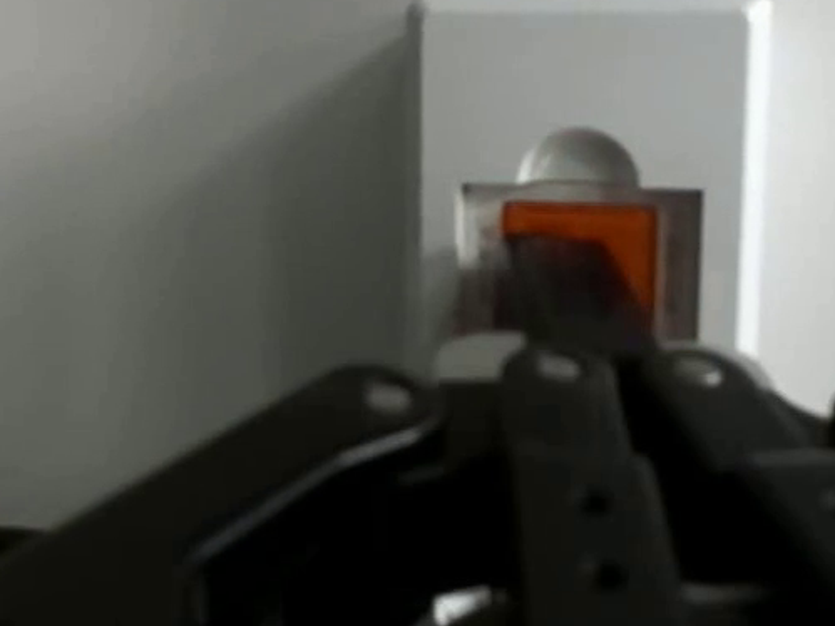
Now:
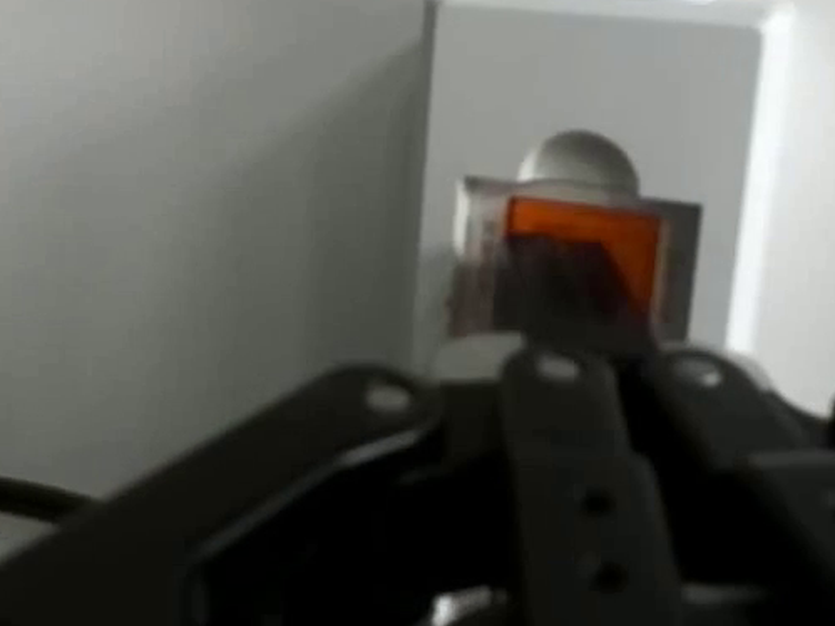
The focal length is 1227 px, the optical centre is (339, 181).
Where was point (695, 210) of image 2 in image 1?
moved
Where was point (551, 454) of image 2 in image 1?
on the gripper
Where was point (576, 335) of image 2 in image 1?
on the gripper
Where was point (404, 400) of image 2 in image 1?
on the gripper
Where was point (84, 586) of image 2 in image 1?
on the gripper
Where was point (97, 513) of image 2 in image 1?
on the gripper
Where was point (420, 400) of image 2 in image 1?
on the gripper
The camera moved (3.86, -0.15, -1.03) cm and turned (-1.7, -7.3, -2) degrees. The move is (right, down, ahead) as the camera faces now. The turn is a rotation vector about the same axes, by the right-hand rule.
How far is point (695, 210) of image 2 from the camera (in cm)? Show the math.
Match in image 1: it moved, so can't triangulate
Depth by eye ~ 16.0 cm
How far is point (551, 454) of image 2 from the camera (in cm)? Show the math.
Match in image 1: it moves with the camera, so can't triangulate
Depth by eye ~ 10.5 cm
